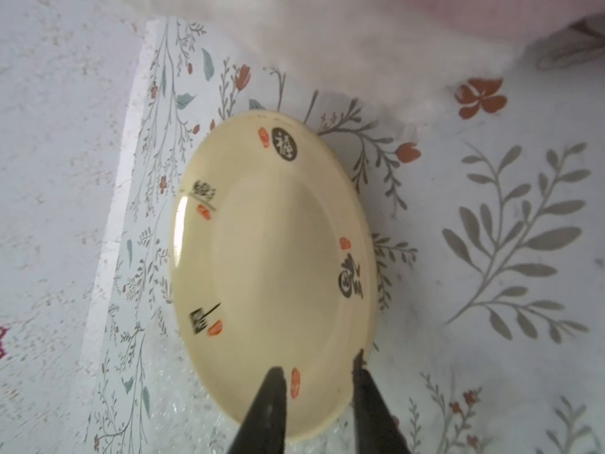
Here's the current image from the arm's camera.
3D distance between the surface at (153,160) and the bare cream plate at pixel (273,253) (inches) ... 7.9
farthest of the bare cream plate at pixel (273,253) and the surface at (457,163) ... bare cream plate at pixel (273,253)
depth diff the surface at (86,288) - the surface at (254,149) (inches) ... 9.0
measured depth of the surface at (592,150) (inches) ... 3.4
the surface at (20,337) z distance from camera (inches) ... 14.5
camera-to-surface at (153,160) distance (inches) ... 11.9
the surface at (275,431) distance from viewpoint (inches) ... 3.1
